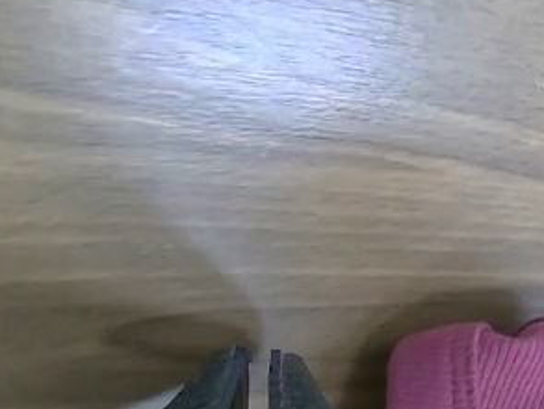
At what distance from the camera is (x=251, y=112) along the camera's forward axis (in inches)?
5.54

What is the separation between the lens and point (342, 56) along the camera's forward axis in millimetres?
146

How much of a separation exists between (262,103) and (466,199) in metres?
0.058

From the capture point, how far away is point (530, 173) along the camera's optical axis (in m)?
0.176

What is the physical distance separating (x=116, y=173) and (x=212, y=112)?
0.021m

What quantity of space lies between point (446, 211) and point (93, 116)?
83mm

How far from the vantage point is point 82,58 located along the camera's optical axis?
0.411 feet

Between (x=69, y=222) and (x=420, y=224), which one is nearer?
(x=69, y=222)

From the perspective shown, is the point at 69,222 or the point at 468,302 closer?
the point at 69,222

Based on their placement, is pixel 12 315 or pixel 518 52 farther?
pixel 518 52

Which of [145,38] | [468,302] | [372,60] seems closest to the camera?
[145,38]

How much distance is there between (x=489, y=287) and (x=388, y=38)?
0.227ft

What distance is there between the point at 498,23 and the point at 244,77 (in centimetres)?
6.0

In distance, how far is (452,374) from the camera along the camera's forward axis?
15.1 cm

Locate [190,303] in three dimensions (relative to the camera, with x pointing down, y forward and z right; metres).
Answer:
(0.020, 0.146, -0.016)

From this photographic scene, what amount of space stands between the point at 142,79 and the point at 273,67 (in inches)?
1.00

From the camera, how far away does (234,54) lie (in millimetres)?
137

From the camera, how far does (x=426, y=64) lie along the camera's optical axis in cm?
15.5

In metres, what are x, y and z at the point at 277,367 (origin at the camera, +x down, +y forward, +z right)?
(0.032, 0.139, 0.001)

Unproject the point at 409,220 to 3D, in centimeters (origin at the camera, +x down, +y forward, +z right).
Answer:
(0.4, 16.4, 3.1)

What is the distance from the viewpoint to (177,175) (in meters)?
0.138

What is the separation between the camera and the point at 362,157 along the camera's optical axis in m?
0.154

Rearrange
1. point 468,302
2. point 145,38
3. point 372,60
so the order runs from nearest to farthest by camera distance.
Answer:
point 145,38
point 372,60
point 468,302
